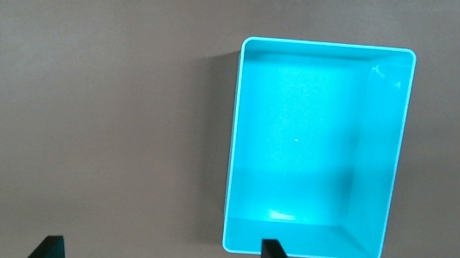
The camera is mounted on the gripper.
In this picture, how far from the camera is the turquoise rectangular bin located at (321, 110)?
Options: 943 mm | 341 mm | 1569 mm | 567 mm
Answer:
567 mm
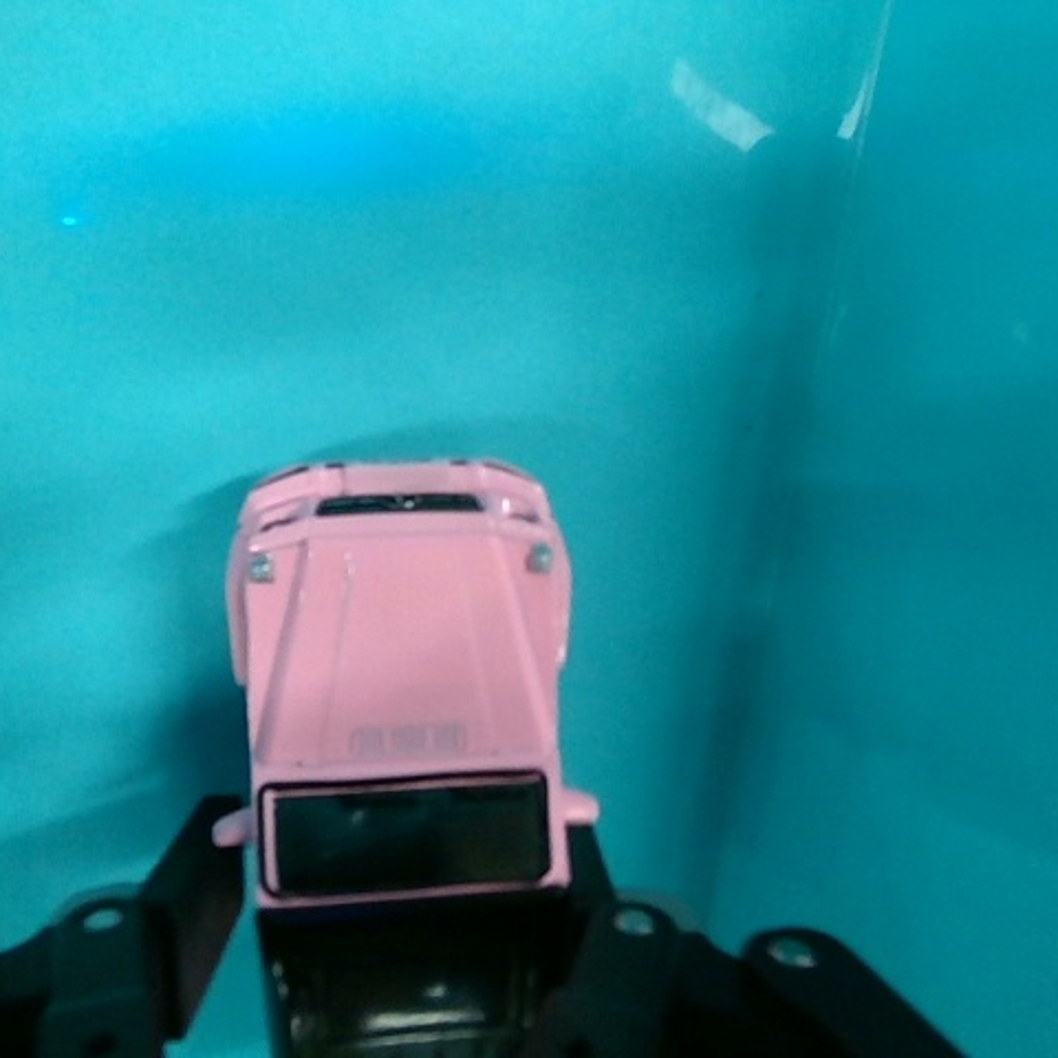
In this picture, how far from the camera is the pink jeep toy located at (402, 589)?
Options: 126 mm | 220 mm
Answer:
126 mm
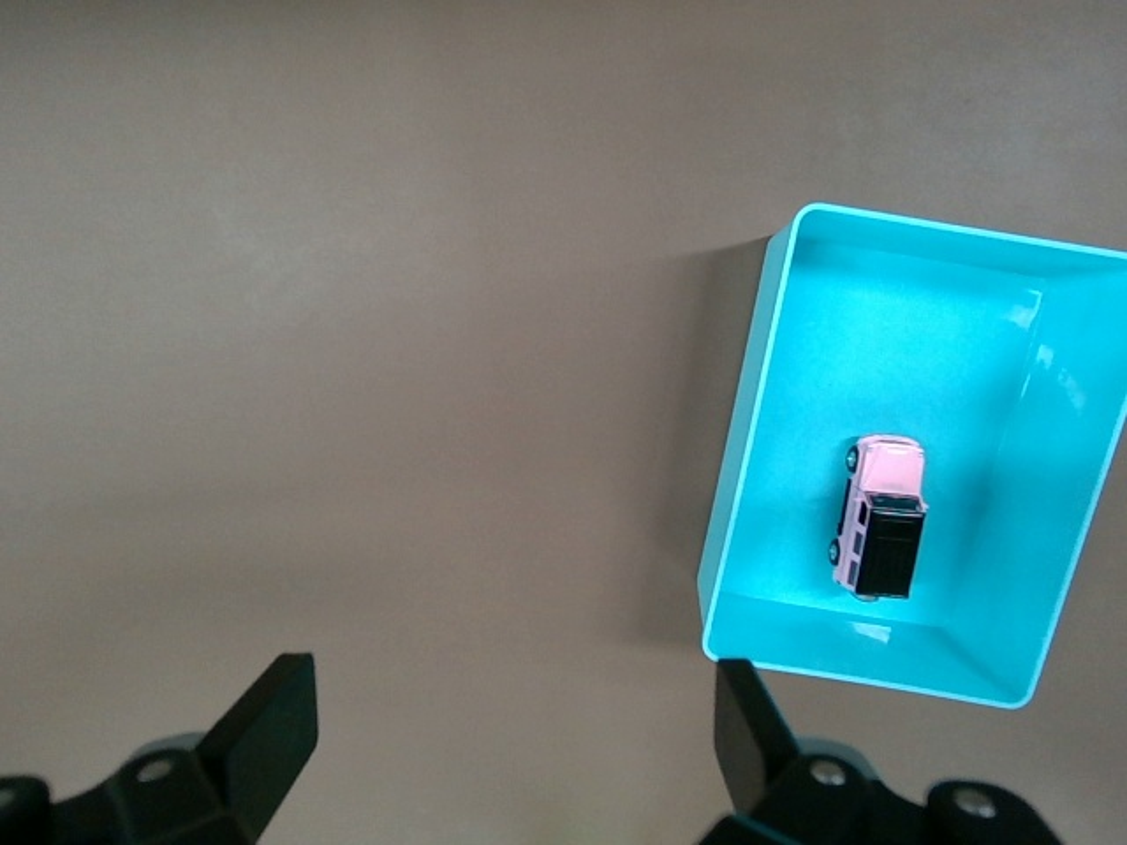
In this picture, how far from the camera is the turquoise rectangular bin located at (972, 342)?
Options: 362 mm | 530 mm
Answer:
530 mm
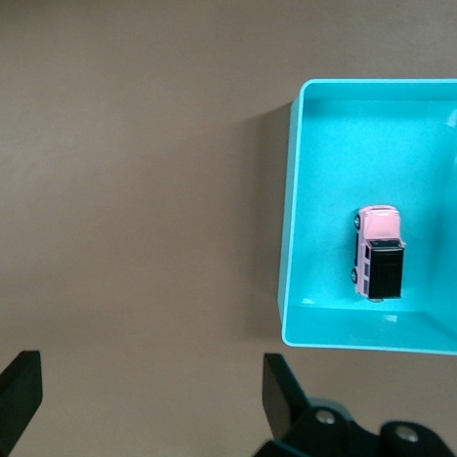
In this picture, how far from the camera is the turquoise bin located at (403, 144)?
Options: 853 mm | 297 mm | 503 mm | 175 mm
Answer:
503 mm
